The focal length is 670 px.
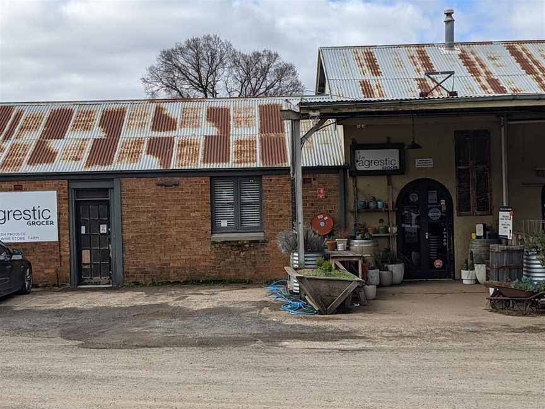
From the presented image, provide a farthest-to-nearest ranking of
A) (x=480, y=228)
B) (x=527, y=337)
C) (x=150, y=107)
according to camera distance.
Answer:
(x=150, y=107) → (x=480, y=228) → (x=527, y=337)

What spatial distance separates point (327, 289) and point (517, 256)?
11.1 feet

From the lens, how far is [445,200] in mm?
16141

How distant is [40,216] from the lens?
53.2 feet

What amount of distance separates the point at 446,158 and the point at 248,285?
566 centimetres

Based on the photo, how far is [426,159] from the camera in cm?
1606

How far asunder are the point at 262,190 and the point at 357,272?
152 inches

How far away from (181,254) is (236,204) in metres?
1.80

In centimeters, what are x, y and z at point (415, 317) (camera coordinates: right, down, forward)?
(240, 189, 1121)

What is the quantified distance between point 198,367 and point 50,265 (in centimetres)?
952

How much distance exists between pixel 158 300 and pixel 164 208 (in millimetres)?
3035

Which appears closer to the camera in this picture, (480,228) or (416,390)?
(416,390)

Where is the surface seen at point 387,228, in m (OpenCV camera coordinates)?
(2.75, 0.57, 15.97)

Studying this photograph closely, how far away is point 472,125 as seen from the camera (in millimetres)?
16000

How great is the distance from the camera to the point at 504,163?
1522cm

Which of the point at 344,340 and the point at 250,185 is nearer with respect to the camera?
the point at 344,340

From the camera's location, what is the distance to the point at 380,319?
11.0 meters

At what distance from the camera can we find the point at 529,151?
1591cm

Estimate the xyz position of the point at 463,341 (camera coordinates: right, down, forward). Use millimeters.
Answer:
(2598, 1862, 9070)

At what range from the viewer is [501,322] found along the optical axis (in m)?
10.4

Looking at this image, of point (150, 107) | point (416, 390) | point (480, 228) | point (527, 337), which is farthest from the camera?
point (150, 107)

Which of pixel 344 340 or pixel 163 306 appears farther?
pixel 163 306

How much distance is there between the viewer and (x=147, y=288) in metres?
15.8
